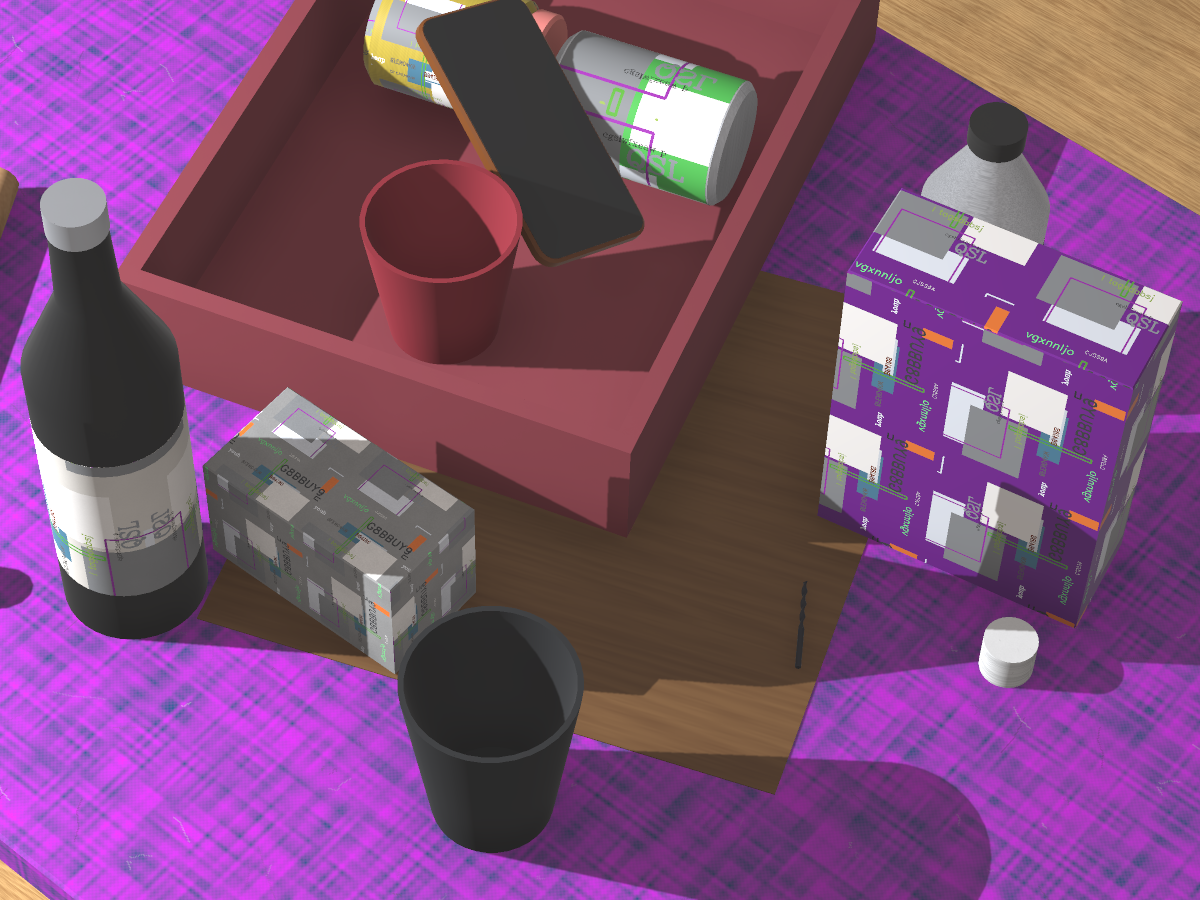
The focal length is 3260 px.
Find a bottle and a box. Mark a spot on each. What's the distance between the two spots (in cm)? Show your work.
Bottle: at (111, 433), depth ≈ 155.8 cm
Box: at (992, 404), depth ≈ 161.0 cm
Offset in the image plane ≈ 42.8 cm
Depth offset = 161.0 - 155.8 = 5.2 cm
Straight-line distance = √(offset in the image plane² + depth offset²) = √(42.8² + 5.2²) = 43.1 cm
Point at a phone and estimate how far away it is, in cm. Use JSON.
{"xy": [530, 129], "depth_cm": 181.3}
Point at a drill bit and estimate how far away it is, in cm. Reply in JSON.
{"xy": [801, 628], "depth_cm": 170.6}
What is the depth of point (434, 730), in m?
1.622
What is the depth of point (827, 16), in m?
1.951
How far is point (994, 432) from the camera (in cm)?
162.5
